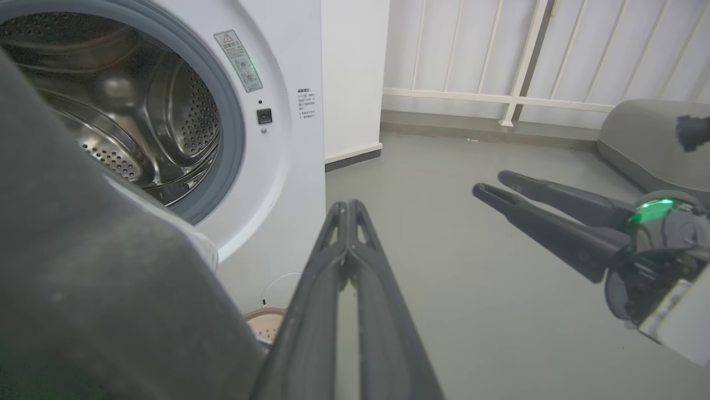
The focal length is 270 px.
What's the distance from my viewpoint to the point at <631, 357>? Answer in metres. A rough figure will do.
0.6 metres
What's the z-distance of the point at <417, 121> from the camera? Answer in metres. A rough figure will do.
1.8 metres
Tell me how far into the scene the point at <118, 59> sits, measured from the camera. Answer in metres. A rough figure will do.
0.6 metres
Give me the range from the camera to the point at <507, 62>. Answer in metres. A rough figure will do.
1.5 metres
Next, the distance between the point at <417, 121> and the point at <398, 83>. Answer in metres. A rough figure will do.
0.3 metres
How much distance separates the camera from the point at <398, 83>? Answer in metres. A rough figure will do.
1.8 metres
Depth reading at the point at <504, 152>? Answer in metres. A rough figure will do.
1.5 metres
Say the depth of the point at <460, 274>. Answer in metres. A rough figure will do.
0.8 metres
